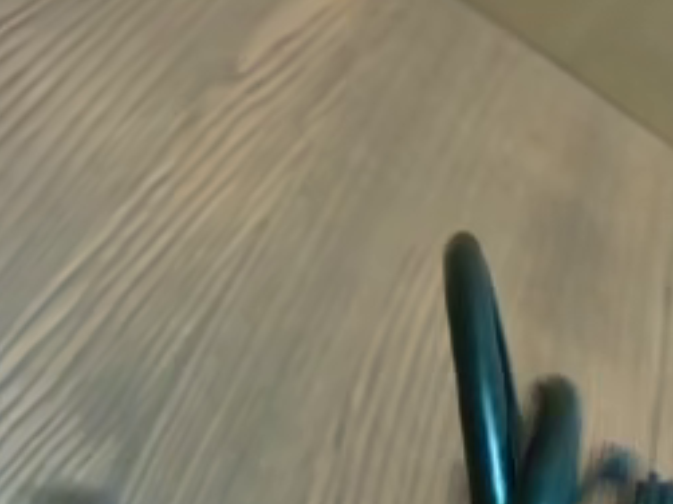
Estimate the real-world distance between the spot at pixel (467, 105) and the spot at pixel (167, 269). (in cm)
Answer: 31.6 cm
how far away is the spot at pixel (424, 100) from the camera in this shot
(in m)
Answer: 0.707 m
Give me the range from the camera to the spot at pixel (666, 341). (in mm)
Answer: 653 mm
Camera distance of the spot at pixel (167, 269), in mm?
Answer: 521 mm
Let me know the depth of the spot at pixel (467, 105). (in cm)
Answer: 72.7 cm
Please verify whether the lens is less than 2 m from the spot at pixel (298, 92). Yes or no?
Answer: yes
